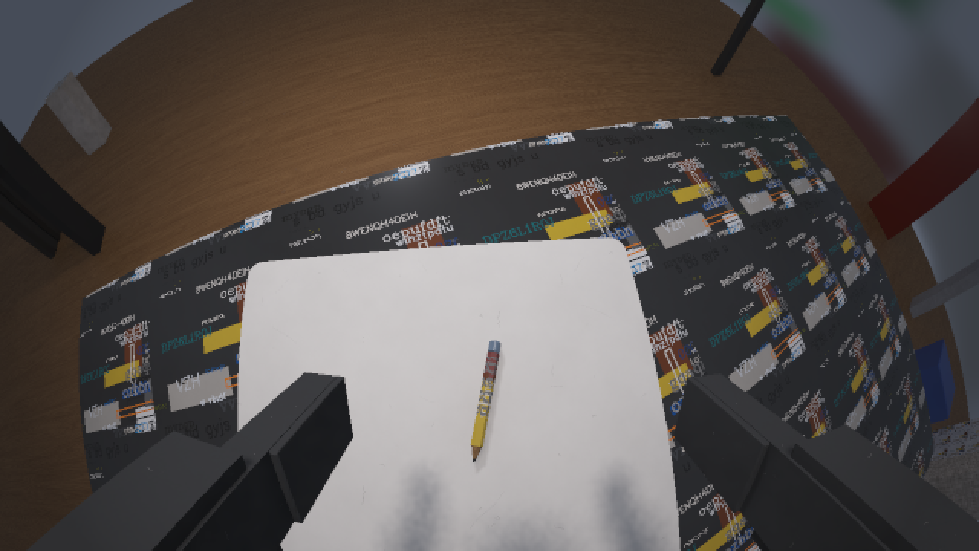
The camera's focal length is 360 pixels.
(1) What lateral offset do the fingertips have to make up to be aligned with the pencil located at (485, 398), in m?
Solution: 0.013 m to the left
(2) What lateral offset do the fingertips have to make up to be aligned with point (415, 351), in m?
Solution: 0.072 m to the left
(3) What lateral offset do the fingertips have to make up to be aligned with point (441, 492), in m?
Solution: 0.048 m to the left
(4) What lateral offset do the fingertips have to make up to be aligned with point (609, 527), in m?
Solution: 0.093 m to the right
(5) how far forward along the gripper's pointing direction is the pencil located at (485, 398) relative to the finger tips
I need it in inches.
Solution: 6.3 in
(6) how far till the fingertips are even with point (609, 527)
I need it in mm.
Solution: 110 mm
